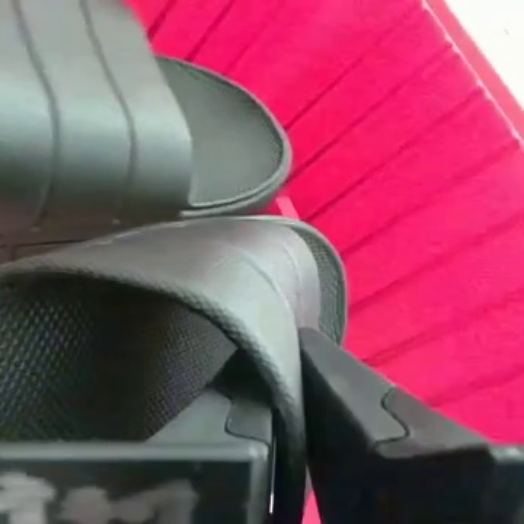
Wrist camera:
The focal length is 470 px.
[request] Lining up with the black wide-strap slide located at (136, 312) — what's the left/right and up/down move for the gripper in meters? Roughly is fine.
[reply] Correction is 0.04 m to the left and 0.00 m up.
